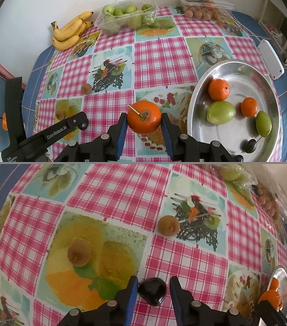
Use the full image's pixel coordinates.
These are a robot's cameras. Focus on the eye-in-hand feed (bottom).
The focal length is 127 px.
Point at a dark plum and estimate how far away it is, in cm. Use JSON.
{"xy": [152, 293], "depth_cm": 11.6}
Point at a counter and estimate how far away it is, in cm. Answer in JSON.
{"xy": [117, 187], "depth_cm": 15.7}
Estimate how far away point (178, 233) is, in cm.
16.1
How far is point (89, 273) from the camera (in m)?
0.122
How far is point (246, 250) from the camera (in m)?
0.191
